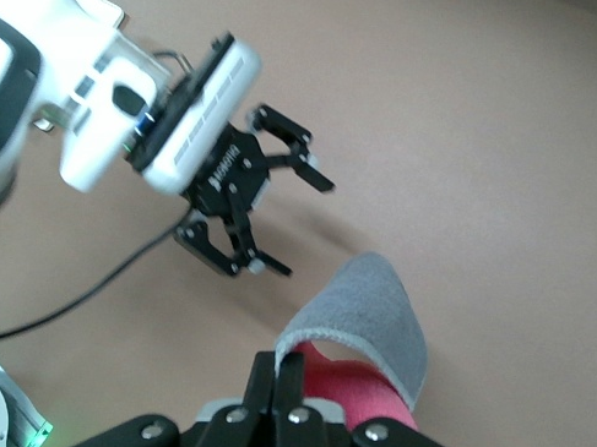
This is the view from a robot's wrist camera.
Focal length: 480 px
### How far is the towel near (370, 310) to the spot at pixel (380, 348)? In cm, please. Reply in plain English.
Between the towel near (370, 310) and the spot at pixel (380, 348), the distance is 1.6 cm.

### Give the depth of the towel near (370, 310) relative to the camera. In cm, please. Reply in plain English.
The range from the camera to the towel near (370, 310) is 18.6 cm.

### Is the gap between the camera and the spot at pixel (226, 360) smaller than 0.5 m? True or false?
False

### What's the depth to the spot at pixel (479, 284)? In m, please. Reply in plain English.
From the lens, the spot at pixel (479, 284) is about 0.564 m away.

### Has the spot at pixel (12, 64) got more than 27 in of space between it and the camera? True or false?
False

